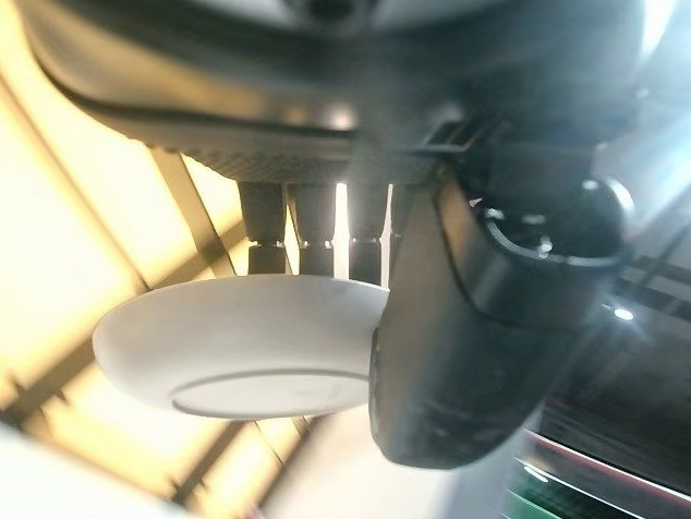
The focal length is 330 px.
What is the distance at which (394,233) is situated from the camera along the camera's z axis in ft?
0.34

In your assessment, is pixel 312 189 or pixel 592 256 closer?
pixel 592 256

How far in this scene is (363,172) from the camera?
0.233 ft

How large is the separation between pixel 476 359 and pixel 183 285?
0.09m

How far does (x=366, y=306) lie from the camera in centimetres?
10.8

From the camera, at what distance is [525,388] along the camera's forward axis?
2.47 inches

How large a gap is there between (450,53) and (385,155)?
19 millimetres

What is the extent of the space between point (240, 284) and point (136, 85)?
0.217 ft

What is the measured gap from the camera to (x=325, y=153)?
6.3cm

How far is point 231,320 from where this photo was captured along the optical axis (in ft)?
0.35

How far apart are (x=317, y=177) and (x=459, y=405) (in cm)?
6.0

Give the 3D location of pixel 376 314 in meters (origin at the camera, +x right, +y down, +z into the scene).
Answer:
(0.010, 0.018, 0.108)

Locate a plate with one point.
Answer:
[242,341]

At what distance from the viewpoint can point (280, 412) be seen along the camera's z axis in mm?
200

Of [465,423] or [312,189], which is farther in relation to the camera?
[312,189]

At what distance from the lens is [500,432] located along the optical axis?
0.07m

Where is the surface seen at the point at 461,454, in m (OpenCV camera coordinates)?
(0.030, 0.051, 0.083)

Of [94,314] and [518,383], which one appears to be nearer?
[518,383]
